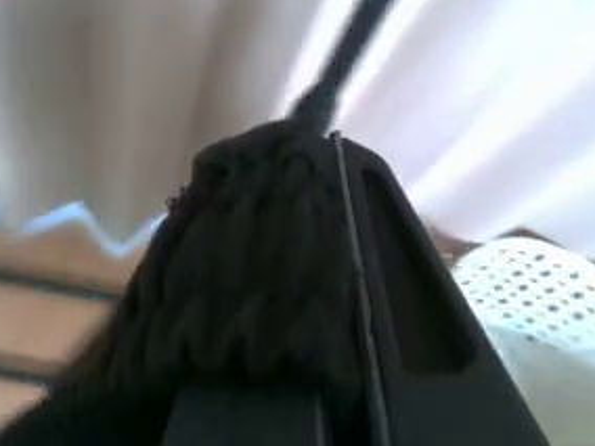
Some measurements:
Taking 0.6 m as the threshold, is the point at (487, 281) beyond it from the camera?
yes
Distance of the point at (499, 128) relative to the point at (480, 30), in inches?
about 6.9 in
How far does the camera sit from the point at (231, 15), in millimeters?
about 744 mm
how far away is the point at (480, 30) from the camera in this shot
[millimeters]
about 686 mm
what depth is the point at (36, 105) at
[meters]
about 0.898 m
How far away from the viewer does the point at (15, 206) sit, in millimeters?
about 1134 mm
